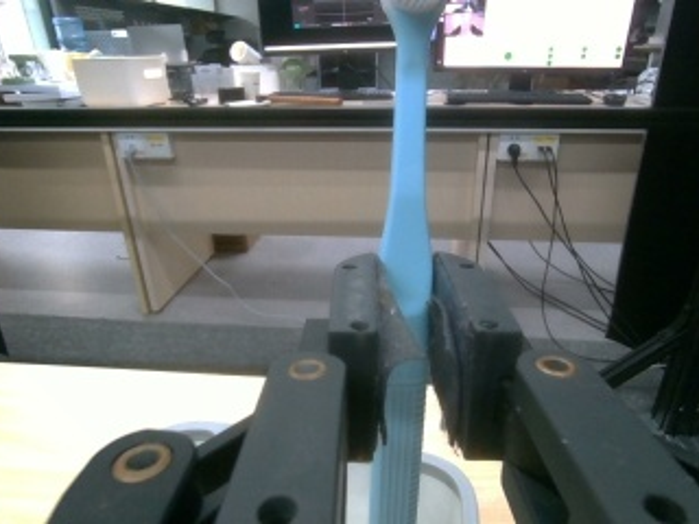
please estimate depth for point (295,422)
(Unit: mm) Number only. 60
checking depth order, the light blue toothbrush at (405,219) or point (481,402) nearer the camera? point (481,402)
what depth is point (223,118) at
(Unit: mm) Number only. 1015
